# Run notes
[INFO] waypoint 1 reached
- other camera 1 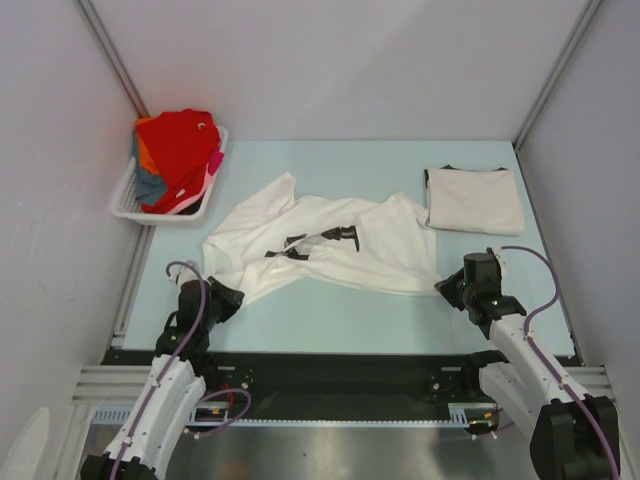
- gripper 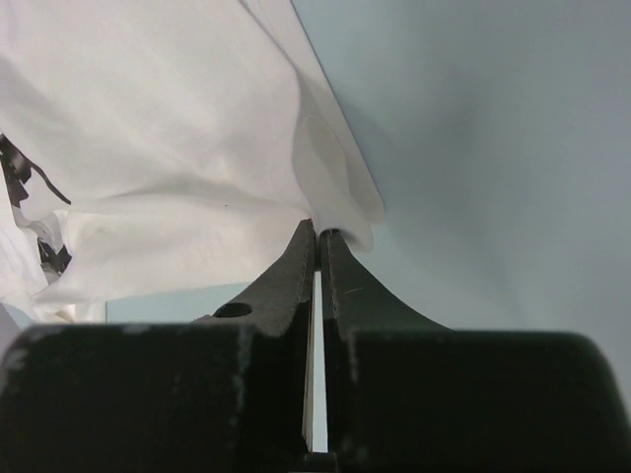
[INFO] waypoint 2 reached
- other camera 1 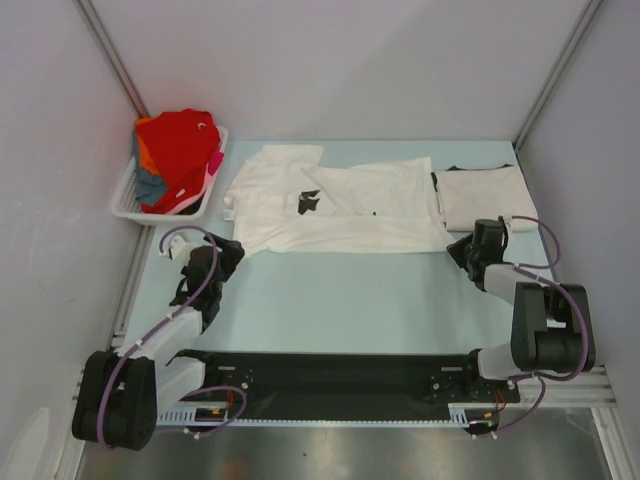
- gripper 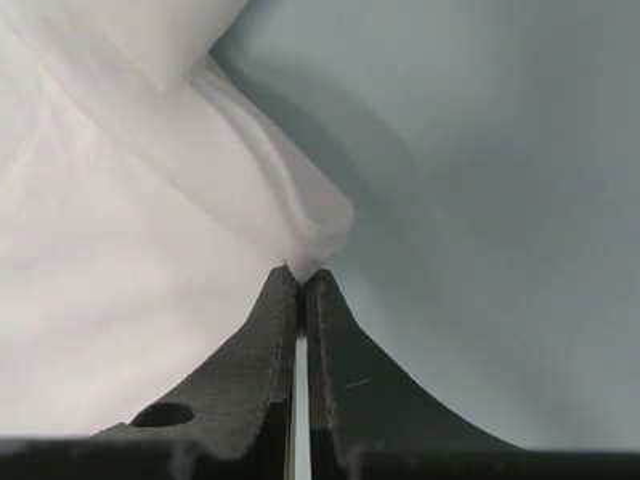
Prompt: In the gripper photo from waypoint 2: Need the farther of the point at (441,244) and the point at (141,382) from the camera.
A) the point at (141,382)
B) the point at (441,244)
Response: A

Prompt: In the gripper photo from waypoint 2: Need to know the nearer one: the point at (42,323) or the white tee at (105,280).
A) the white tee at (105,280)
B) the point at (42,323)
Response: A

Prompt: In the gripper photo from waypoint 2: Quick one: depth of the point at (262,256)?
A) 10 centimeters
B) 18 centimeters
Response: B

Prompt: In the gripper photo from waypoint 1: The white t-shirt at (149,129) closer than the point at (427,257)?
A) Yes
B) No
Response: B

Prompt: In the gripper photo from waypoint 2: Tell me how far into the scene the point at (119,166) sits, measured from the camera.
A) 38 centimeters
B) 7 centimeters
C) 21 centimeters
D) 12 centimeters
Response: C

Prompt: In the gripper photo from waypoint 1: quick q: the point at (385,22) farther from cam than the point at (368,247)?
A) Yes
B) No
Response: B

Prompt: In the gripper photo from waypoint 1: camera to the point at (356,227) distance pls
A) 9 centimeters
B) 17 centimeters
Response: B

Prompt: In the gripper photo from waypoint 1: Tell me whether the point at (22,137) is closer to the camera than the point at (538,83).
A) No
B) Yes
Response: A

